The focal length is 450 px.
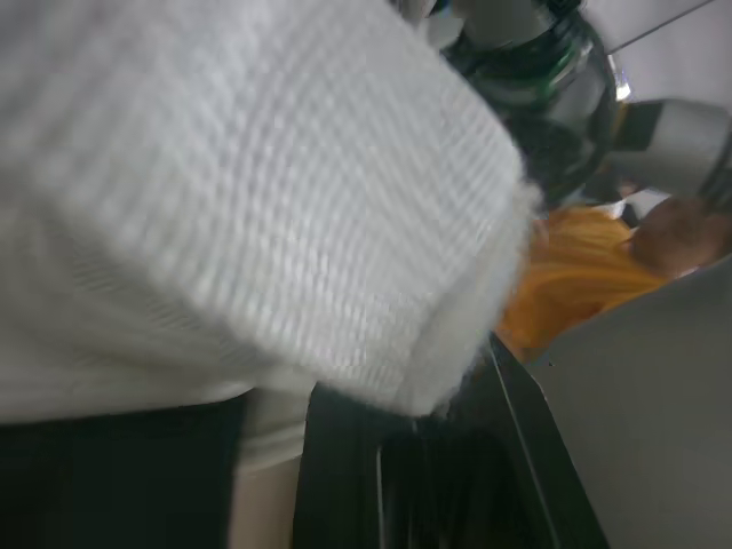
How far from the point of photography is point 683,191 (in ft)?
0.966

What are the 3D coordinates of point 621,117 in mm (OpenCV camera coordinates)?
(163, -98, 285)

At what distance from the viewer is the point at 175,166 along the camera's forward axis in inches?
2.31

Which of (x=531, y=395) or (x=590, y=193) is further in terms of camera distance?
(x=590, y=193)

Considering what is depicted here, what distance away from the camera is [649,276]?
0.872m

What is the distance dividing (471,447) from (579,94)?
0.898ft

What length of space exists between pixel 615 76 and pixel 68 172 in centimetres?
30.4

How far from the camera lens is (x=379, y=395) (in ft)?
0.201

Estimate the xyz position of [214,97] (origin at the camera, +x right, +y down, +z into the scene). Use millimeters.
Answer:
(-22, -24, 63)

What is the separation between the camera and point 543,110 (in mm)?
279

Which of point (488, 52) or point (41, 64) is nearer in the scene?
point (41, 64)

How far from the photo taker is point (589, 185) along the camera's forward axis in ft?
1.060

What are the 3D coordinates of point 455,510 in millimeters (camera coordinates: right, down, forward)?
(12, 33, 60)

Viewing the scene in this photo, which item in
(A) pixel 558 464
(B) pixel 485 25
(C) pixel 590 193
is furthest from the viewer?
(C) pixel 590 193

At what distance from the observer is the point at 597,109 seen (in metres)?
0.279

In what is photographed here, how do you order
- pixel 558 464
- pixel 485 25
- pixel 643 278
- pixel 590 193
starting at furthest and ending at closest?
pixel 643 278 > pixel 590 193 > pixel 485 25 > pixel 558 464

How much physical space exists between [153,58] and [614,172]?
0.317m

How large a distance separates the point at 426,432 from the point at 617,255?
984 mm

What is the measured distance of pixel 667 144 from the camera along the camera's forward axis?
27.8 centimetres

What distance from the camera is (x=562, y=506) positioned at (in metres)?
0.052
